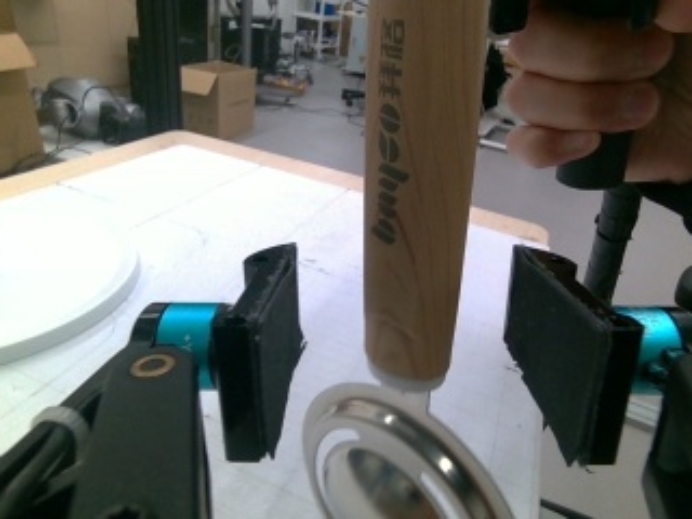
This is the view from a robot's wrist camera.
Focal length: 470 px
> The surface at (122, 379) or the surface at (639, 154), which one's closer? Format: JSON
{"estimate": "surface at (122, 379)"}
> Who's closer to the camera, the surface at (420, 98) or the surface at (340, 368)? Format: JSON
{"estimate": "surface at (420, 98)"}
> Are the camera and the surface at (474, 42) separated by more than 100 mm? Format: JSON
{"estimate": false}
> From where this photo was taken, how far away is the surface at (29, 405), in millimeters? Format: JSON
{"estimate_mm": 260}
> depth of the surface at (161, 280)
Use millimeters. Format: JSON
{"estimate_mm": 376}
